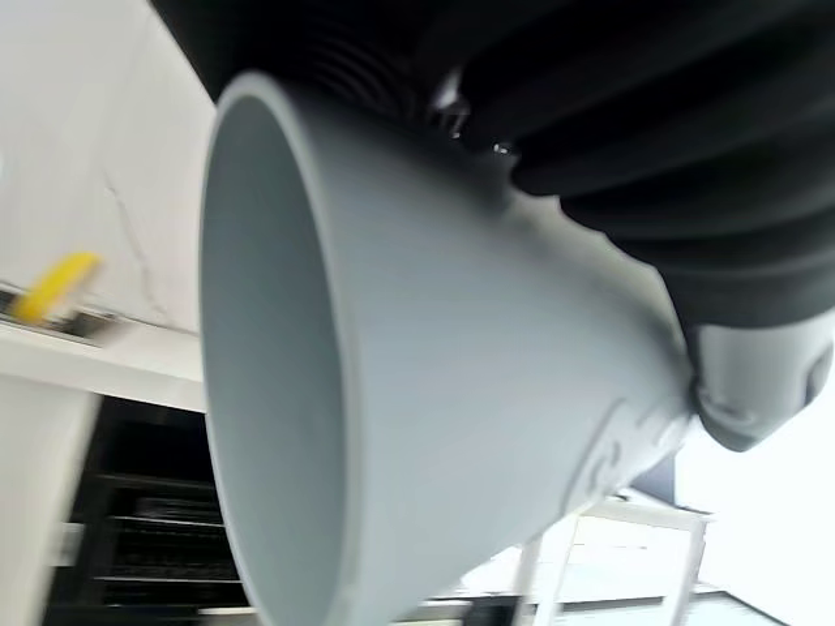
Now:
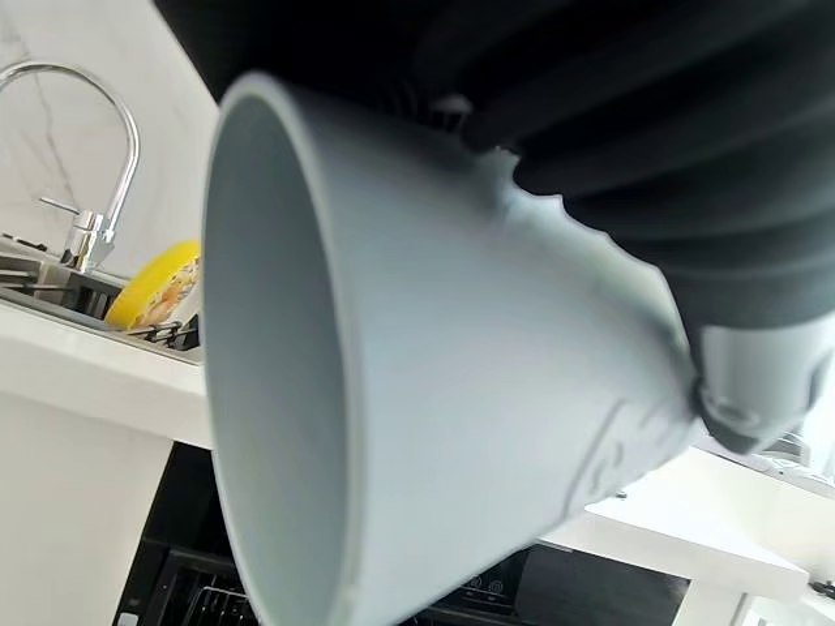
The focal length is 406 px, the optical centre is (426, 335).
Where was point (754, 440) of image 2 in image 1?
on the gripper
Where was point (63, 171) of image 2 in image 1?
out of view
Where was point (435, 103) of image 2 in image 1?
on the gripper
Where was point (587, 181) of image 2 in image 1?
on the gripper
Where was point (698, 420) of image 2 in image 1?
on the gripper
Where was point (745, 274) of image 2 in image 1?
on the gripper
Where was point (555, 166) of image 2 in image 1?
on the gripper
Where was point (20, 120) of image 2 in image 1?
out of view
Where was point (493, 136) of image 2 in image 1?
on the gripper
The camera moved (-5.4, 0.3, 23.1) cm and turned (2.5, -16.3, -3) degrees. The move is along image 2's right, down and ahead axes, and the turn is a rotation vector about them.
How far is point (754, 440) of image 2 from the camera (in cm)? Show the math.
In image 1: it moves with the camera, so can't triangulate
Depth: about 9.3 cm
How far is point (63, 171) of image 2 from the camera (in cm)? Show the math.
In image 1: out of view, so can't triangulate
Depth: about 76.2 cm
